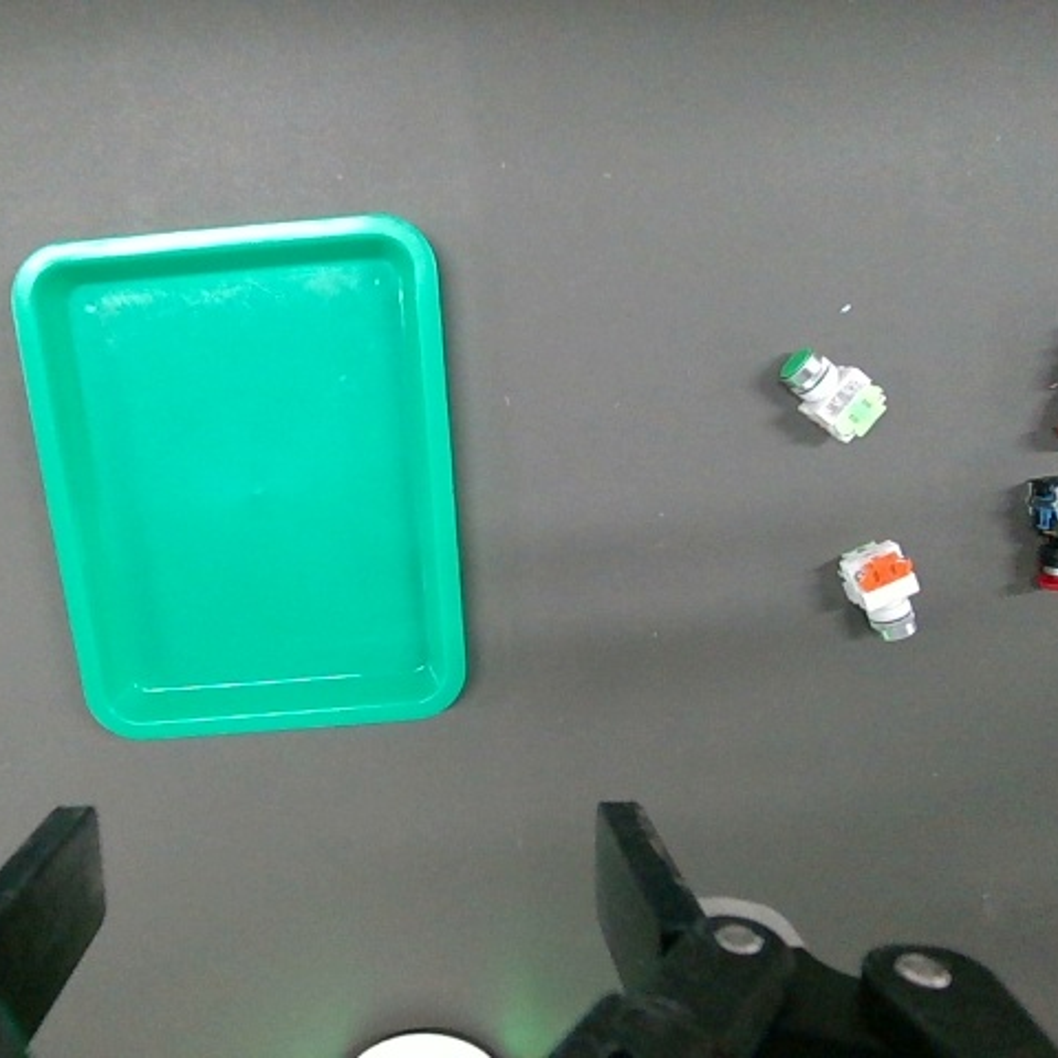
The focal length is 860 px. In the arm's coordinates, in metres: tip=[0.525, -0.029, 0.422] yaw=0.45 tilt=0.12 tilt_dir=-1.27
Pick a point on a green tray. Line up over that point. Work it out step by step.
Green tray: pixel (245, 474)
Where the gripper would land: (401, 500)
Error right in the picture ≈ -0.104 m
Error up in the picture ≈ 0.019 m
Picture right, in the arm's axes = (cos(yaw), sin(yaw)) = (cos(0.45), sin(0.45)) = (0.900, 0.435)
Picture up, in the arm's axes = (-sin(yaw), cos(yaw)) = (-0.435, 0.900)
Move = error right · picture right + error up · picture up = -0.104 · (0.900, 0.435) + 0.019 · (-0.435, 0.900) = (-0.102, -0.028) m
Target = tip + move = (0.525, -0.029) + (-0.102, -0.028) = (0.423, -0.057) m
Length of the move = √((-0.102)² + (-0.028)²) = 0.106 m
Lined up already (within 0.02 m)? 0.106 ≥ 0.02, so no
